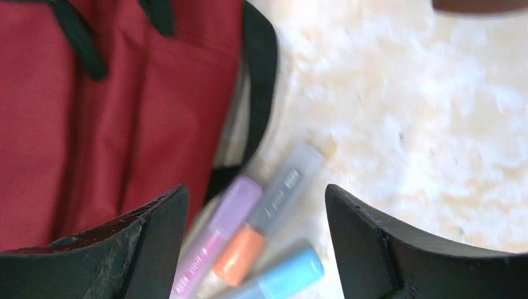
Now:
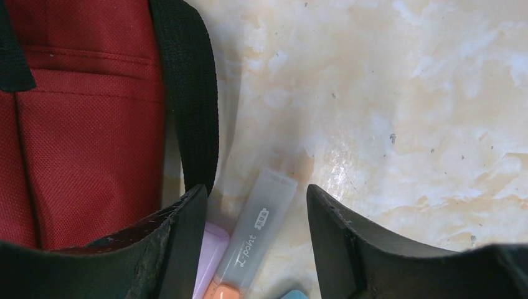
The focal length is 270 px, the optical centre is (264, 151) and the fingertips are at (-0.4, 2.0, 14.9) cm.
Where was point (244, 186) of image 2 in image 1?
[280, 155]
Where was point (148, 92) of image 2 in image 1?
[228, 66]
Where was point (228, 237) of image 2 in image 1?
[261, 191]
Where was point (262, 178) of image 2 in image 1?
[295, 151]
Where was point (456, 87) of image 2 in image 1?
[453, 106]
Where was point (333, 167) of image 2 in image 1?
[352, 152]
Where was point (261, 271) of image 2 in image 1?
[281, 230]
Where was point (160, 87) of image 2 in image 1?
[237, 65]
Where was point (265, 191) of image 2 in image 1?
[297, 158]
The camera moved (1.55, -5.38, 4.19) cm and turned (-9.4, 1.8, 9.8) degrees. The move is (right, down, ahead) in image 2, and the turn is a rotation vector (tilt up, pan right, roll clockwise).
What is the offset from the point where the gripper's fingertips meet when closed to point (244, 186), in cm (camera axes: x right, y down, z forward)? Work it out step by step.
Same point in image 1: (280, 155)
Lens distortion: small
With the camera's turn undone = (280, 155) rotated by (9.4, -1.8, -9.8) degrees = (268, 109)
Shift in y = 109 - 186 = -77 px
Pixels from centre = 109 - 151 = -42 px
Depth = (focal length * move down - pixels from centre * move ahead) / shift = (270 * (-5.38) - (-42) * 4.19) / (-77) = (-1452.6 - (-175.98)) / (-77) = -1276.62 / (-77) = 16.6 cm
Right of the camera = (x - centre x) * depth / focal length = (244 - 264) * 16.6 / 270 = -1.2 cm
Down from the camera = (y - centre y) * depth / focal length = (186 - 151) * 16.6 / 270 = 2.2 cm
From the fingertips = (right, down, depth) - fingertips = (-1.2, 2.2, 16.6) - (-0.4, 2.0, 14.9) = (-0.8, 0.2, 1.7) cm
Between the fingers? maybe
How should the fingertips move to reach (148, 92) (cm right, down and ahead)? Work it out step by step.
Same point in image 1: (228, 66)
Lens distortion: small
With the camera's turn undone = (228, 66) rotated by (9.4, -1.8, -9.8) degrees = (198, 23)
Shift in y = 23 - 92 = -69 px
Pixels from centre = 23 - 151 = -128 px
Depth = (focal length * move down - pixels from centre * move ahead) / shift = (270 * (-5.38) - (-128) * 4.19) / (-69) = (-1452.6 - (-536.32)) / (-69) = -916.28 / (-69) = 13.3 cm
Right of the camera = (x - centre x) * depth / focal length = (148 - 264) * 13.3 / 270 = -5.7 cm
Down from the camera = (y - centre y) * depth / focal length = (92 - 151) * 13.3 / 270 = -2.9 cm
From the fingertips = (right, down, depth) - fingertips = (-5.7, -2.9, 13.3) - (-0.4, 2.0, 14.9) = (-5.3, -4.9, -1.6) cm
Between the fingers? no
